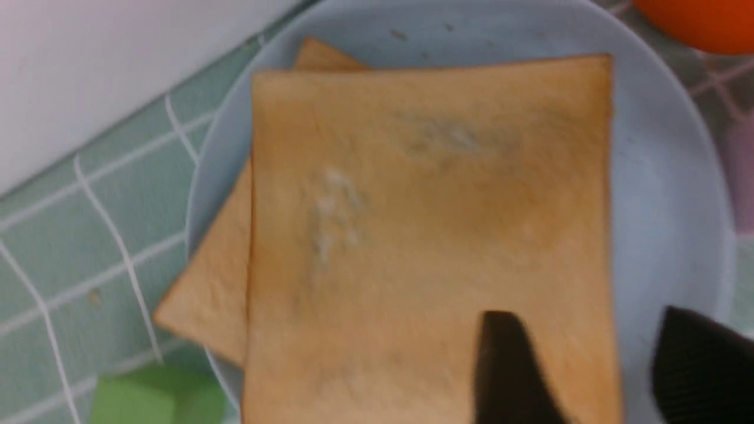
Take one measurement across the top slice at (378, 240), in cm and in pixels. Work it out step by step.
Actual size ~ 11.3 cm
Endpoints: (253, 240), (608, 240)
Size in the image = 608 - 253 = 355 px
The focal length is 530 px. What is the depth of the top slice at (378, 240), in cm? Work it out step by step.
Distance = focal length * actual size / size in the image = 530 * 11.3 / 355 = 16.9 cm
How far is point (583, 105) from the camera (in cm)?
16.5
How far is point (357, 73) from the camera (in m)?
0.18
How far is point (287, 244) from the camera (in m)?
0.18
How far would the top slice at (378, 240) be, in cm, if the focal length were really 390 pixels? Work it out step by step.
Distance = focal length * actual size / size in the image = 390 * 11.3 / 355 = 12.4 cm
